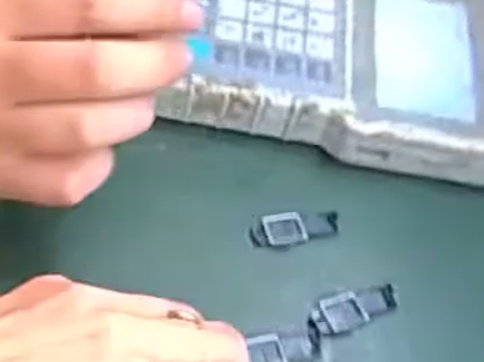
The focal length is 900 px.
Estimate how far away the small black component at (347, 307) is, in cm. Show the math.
Edge pixels: (307, 320), (397, 302)
True span ≈ 3.9 cm
Span in pixels = √((397 − 307)² + (320 − 302)²) = 92 px
Distance = focal length × true span / span in pixels = 900 × 3.9 / 92 = 38.2 cm
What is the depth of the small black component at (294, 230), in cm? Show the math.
Edge pixels: (248, 235), (338, 223)
True span ≈ 4.0 cm
Span in pixels = √((338 − 248)² + (235 − 223)²) = 91 px
Distance = focal length × true span / span in pixels = 900 × 4.0 / 91 = 39.6 cm
